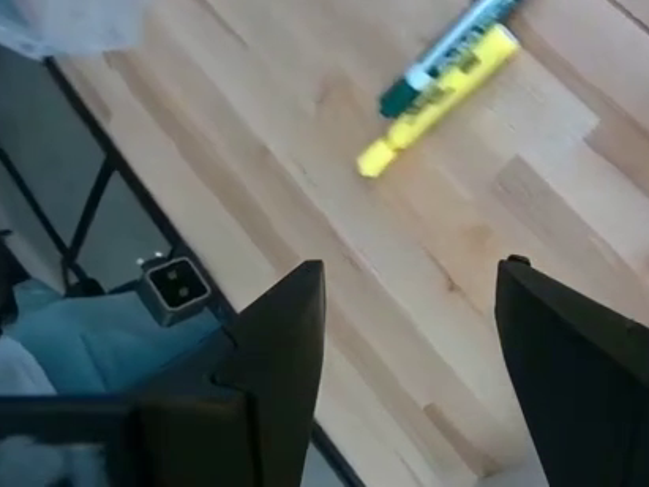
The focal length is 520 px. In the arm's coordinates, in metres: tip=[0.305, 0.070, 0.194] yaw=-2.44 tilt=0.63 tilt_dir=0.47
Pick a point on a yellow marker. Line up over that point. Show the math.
Yellow marker: pixel (438, 106)
Going straight down, the gripper lands at: (614, 166)
Gap right in the image ≈ -0.094 m
Gap up in the image ≈ 0.030 m
Image right, in the arm's axes = (cos(yaw), sin(yaw)) = (cos(-2.44), sin(-2.44)) = (-0.764, -0.645)
Image up, in the arm's axes = (-sin(yaw), cos(yaw)) = (0.645, -0.764)
Move = gap right · image right + gap up · image up = -0.094 · (-0.764, -0.645) + 0.030 · (0.645, -0.764) = (0.091, 0.038) m
Goal = tip + move = (0.305, 0.070) + (0.091, 0.038) = (0.396, 0.108) m
Length of the move = √(0.091² + 0.038²) = 0.099 m
Lined up to begin with (within 0.02 m)? 0.099 ≥ 0.02, so no
